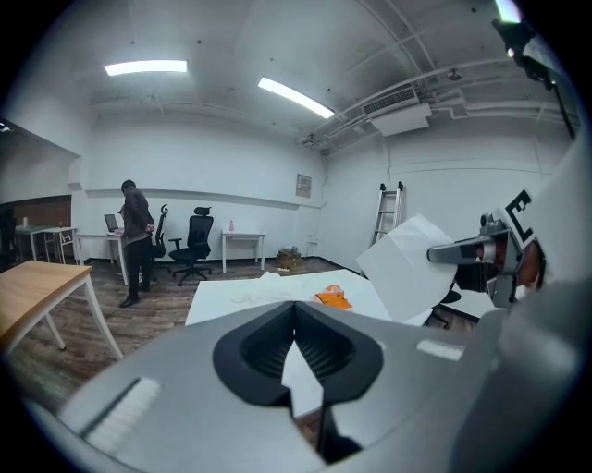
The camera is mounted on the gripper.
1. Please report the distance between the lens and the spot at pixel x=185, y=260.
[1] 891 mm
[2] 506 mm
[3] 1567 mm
[3] 1567 mm
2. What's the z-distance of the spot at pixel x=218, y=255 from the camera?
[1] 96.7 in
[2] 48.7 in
[1] 96.7 in
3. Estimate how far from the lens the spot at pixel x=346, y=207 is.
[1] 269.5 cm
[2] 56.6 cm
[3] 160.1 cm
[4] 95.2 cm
[1] 269.5 cm
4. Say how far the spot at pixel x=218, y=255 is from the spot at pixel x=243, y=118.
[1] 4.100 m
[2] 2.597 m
[2] 2.597 m
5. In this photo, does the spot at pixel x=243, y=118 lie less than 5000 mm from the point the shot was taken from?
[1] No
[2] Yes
[2] Yes
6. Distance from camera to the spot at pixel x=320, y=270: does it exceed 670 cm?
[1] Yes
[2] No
[2] No
